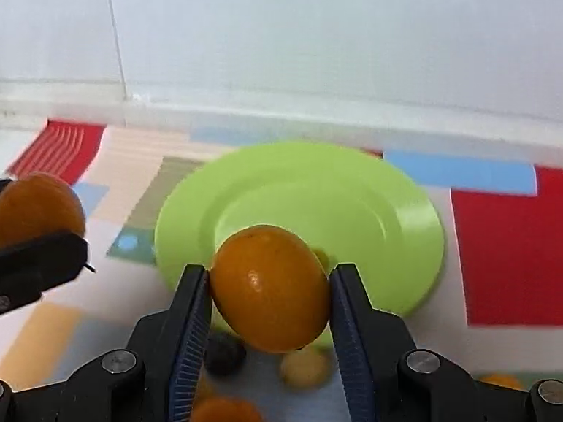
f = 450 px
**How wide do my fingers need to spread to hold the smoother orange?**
30 mm

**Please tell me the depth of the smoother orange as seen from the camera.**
108 mm

